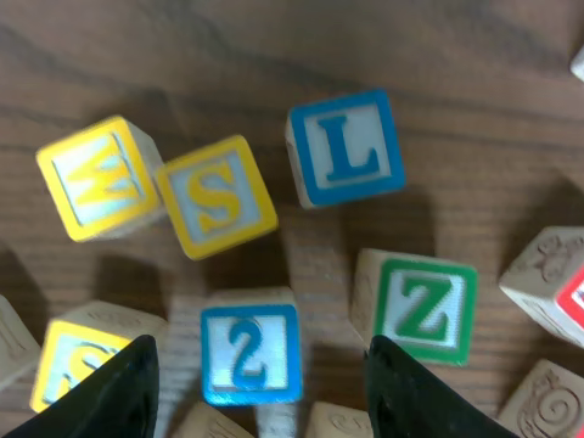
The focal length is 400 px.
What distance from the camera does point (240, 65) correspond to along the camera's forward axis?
0.15 m

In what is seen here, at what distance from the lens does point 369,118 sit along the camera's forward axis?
121 millimetres

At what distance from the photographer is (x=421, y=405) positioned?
6.7 cm

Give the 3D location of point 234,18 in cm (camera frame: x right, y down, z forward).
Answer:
(-2.2, -7.6, 14.9)

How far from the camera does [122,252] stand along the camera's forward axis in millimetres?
146

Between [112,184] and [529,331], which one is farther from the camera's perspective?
[529,331]

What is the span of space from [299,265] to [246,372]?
4.6cm

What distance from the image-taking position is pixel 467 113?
0.15m

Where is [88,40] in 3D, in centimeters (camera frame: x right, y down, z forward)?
(-7.9, -6.9, 14.5)

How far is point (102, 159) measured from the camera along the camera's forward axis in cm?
11.5

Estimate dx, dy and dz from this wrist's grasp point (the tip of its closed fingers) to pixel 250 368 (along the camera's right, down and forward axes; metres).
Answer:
(-0.004, 0.011, 0.023)

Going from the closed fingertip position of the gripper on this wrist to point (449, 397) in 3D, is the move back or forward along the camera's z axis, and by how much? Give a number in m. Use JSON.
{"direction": "back", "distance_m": 0.028}

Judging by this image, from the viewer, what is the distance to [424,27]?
0.504 feet

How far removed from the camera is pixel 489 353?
0.15 meters

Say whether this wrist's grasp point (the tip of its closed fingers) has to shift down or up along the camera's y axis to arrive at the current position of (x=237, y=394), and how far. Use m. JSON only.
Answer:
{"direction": "down", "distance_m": 0.019}

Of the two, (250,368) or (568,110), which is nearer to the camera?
(250,368)

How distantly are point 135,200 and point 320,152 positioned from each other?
58 mm

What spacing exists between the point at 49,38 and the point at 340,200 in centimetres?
12.8

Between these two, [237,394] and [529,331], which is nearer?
[237,394]

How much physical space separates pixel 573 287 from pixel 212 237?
0.11 m

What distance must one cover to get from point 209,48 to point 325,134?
6.4 cm

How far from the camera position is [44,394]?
0.376 feet

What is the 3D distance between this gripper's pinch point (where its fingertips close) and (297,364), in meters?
0.03

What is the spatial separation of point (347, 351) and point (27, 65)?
16.5cm

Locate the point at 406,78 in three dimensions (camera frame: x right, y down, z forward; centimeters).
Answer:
(4.3, -5.3, 15.3)
